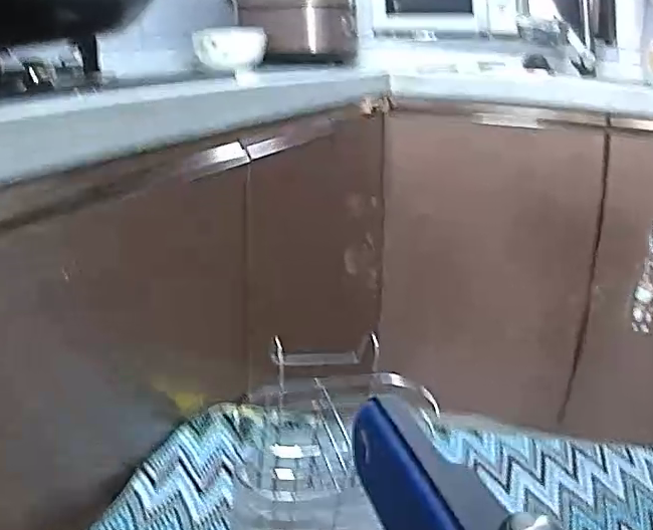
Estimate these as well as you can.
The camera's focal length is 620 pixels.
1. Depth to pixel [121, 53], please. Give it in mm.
1242 millimetres
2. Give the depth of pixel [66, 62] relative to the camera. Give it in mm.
747 millimetres
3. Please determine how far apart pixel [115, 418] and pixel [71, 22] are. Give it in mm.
492 millimetres
